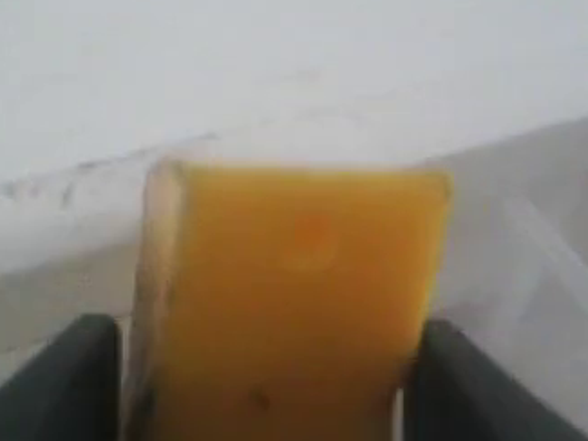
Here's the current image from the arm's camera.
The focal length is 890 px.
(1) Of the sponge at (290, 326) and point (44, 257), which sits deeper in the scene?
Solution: point (44, 257)
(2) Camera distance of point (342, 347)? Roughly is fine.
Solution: approx. 11 cm
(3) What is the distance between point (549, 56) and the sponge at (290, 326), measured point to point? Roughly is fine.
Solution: approx. 12 cm
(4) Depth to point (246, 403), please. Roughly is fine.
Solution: approx. 11 cm
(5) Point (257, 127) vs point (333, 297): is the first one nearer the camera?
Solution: no
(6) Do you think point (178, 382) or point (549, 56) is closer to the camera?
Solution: point (178, 382)
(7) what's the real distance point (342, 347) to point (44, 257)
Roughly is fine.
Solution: approx. 6 cm
